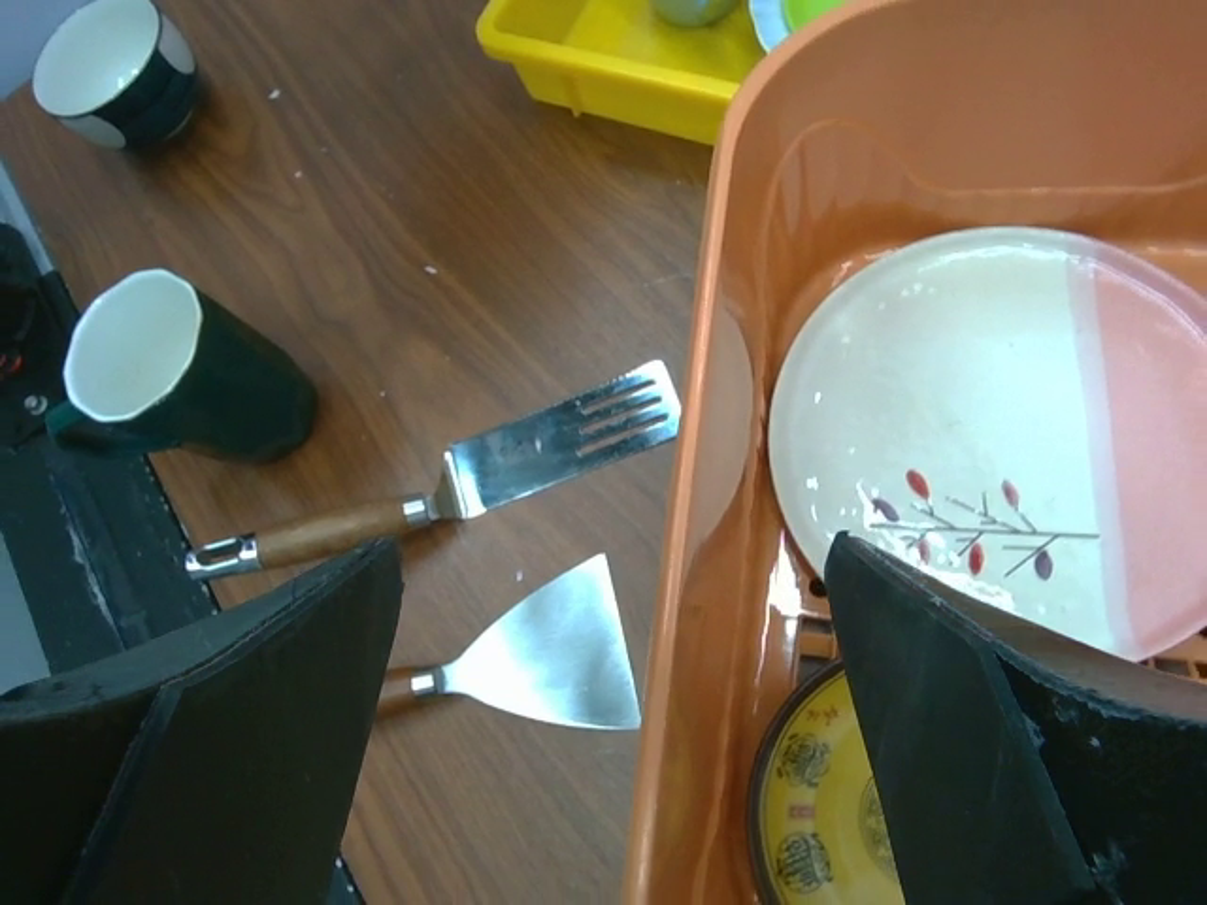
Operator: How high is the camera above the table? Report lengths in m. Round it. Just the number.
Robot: 0.38
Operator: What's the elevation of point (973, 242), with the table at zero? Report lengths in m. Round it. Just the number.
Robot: 0.04
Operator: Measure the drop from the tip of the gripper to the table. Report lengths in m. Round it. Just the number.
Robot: 0.24
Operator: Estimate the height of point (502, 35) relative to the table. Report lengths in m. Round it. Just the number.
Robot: 0.06
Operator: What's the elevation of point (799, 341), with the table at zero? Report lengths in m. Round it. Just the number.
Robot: 0.04
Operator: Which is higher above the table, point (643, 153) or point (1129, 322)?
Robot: point (1129, 322)
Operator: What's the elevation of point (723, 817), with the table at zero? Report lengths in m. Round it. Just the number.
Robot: 0.05
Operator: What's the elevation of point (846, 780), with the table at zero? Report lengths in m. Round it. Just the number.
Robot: 0.04
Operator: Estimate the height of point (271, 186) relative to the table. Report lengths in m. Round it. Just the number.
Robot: 0.00
